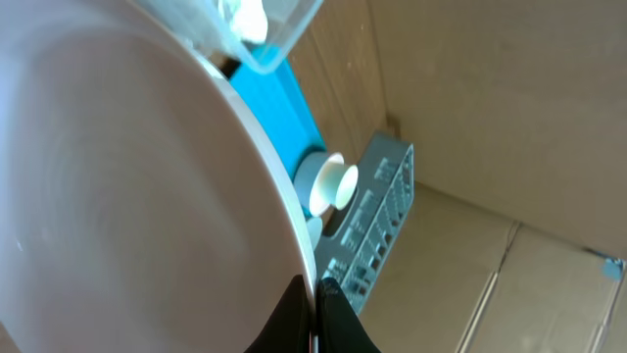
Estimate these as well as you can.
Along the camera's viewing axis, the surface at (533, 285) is one hundred four centimetres out.
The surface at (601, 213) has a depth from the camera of seventy-nine centimetres.
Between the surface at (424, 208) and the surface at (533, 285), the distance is forty-two centimetres.
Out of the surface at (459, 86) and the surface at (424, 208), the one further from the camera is the surface at (424, 208).
